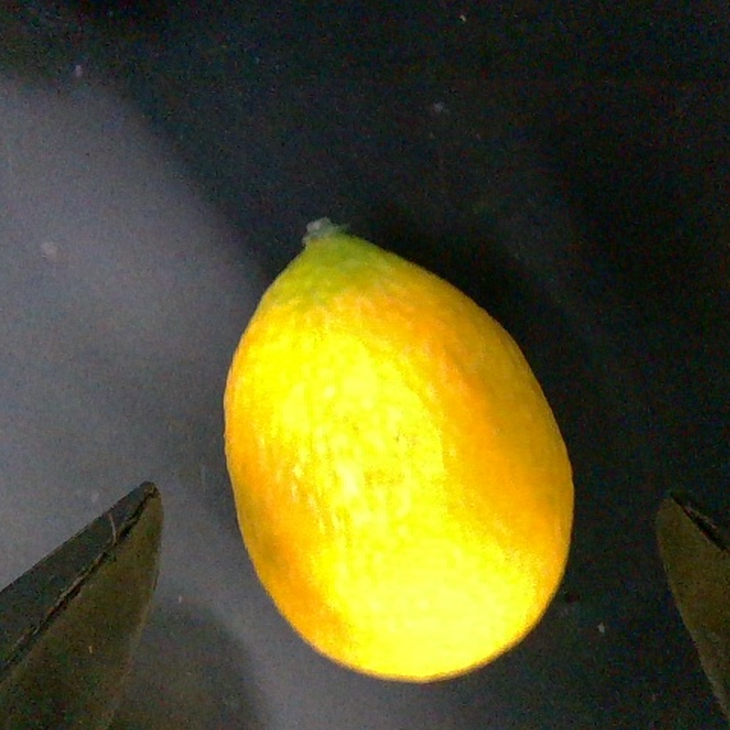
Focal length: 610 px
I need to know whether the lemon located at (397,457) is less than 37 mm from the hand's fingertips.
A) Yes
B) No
A) Yes
